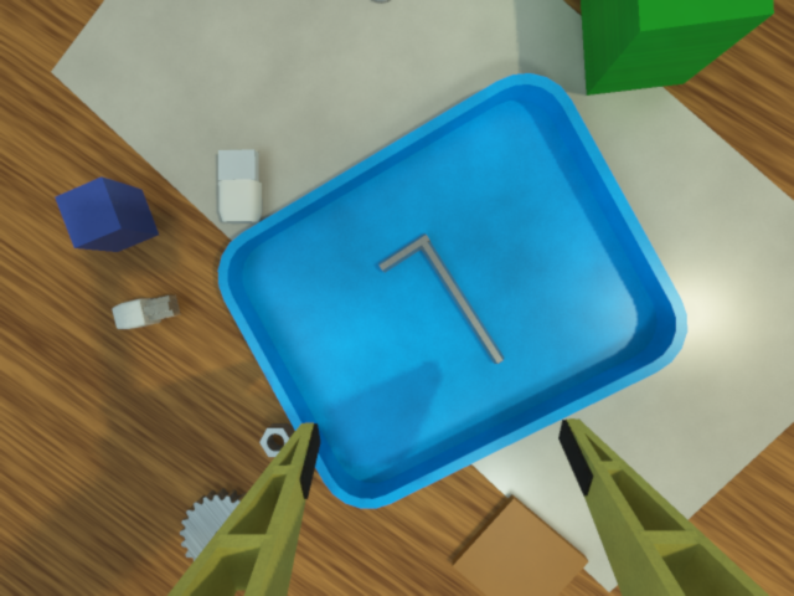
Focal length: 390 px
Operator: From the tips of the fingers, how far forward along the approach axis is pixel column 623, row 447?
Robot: Around 4.7cm forward.
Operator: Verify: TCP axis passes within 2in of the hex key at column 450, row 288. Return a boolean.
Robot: True
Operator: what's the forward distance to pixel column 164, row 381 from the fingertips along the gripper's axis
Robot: Approximately 7.8cm.
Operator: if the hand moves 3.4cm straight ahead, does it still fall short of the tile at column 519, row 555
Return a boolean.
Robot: False
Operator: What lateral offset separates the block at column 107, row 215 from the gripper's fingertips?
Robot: Just about 16.5cm to the left.
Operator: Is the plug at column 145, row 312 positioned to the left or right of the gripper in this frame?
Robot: That's left.
